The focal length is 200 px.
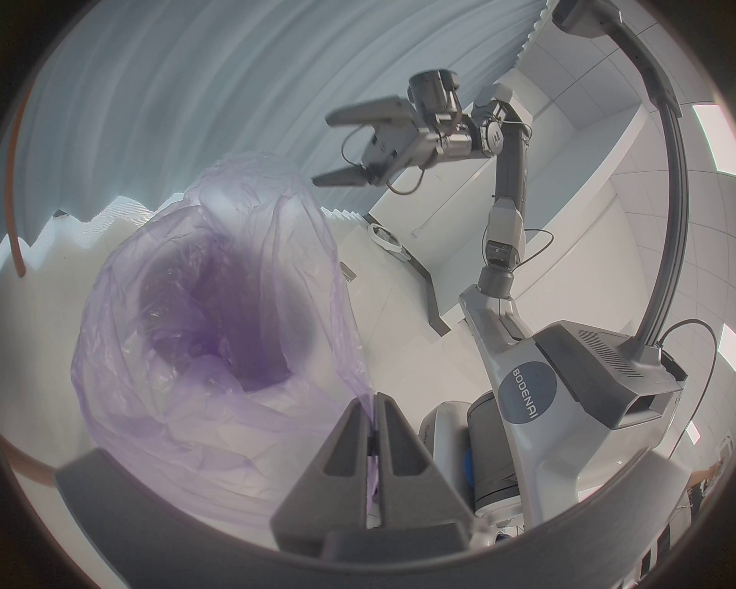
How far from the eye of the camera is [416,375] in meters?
0.844

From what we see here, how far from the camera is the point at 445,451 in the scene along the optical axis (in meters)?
0.273

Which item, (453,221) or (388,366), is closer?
(388,366)

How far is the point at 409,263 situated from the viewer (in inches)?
90.73

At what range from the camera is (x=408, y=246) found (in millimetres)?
2286

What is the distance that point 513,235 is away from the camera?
0.357 metres

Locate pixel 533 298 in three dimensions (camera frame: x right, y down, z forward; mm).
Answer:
(1993, 34, 1967)

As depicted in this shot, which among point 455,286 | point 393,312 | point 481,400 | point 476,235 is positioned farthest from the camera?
point 476,235

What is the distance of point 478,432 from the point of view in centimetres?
26.4

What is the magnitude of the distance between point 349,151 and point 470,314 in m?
1.060

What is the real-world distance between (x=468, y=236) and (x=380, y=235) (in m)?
1.029

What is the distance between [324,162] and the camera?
89.5 cm

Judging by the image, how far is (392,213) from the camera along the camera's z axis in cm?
215.7

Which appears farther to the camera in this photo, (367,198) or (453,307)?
(367,198)

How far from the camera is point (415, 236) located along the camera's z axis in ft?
7.256

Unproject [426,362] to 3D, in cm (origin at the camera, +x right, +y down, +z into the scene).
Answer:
(30.4, 34.8, 98.9)

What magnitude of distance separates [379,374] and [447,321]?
2.706 ft

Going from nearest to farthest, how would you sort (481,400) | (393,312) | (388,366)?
(481,400), (388,366), (393,312)

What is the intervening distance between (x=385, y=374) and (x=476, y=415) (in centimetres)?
44.4

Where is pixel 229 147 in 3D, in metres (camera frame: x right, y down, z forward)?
(-0.424, -0.456, 0.441)

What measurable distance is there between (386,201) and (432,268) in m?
0.949

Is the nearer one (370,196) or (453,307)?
(453,307)

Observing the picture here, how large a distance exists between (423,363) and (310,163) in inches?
44.40
